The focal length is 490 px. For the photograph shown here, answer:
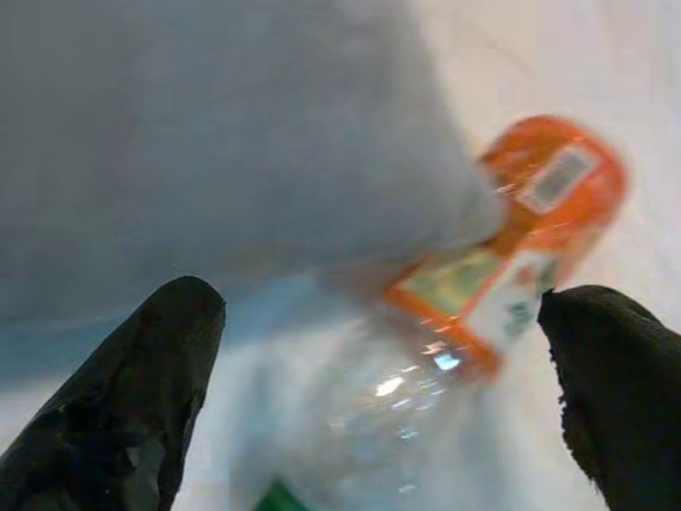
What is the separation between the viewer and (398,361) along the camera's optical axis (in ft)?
0.622

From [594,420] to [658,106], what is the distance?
23.2 centimetres

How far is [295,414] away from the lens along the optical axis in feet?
0.611

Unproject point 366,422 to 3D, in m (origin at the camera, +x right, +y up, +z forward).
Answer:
(0.010, -0.064, 0.186)

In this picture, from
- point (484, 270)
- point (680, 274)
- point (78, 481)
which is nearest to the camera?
point (78, 481)

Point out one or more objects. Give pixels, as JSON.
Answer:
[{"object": "clear orange-labelled plastic bottle", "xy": [464, 320]}]

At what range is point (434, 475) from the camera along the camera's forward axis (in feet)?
0.600

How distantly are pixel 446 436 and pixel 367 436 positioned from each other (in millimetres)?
31

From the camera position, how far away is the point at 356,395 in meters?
0.188

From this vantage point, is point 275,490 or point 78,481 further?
point 275,490

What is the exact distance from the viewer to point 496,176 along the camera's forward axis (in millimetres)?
173

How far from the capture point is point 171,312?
8.3 cm

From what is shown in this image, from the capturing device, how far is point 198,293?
0.305 feet

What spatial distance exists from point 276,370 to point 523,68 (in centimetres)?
19.4

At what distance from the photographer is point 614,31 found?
10.34 inches

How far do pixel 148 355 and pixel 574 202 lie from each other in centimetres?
15.2

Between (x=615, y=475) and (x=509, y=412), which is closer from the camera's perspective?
(x=615, y=475)

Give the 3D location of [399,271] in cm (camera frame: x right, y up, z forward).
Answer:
(2.1, -0.6, 17.7)
